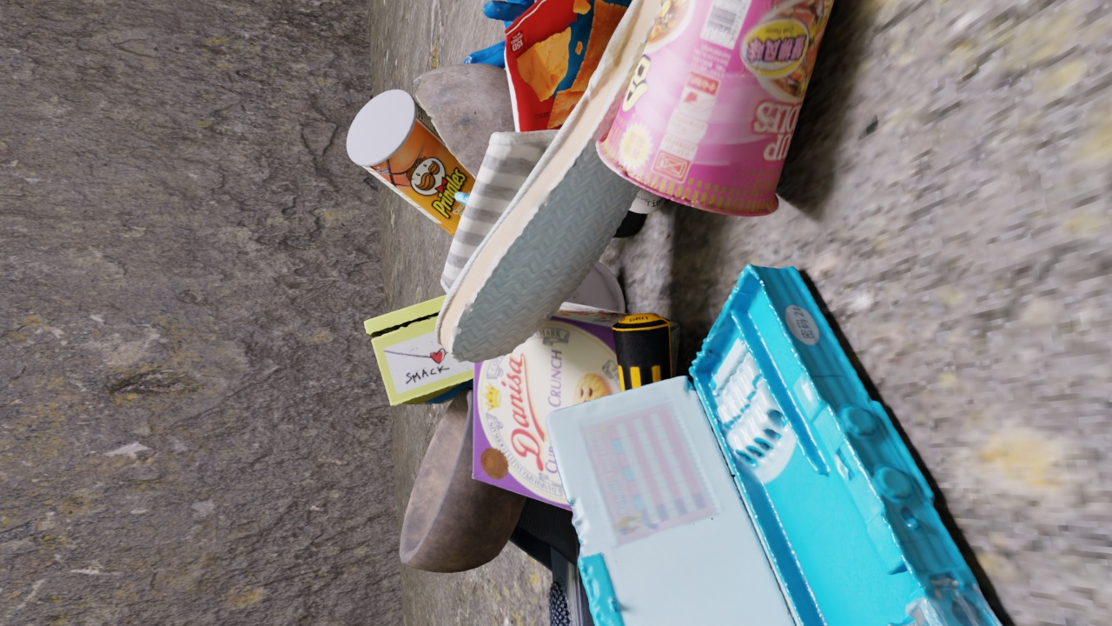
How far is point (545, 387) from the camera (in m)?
0.551
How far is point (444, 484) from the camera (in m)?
0.671
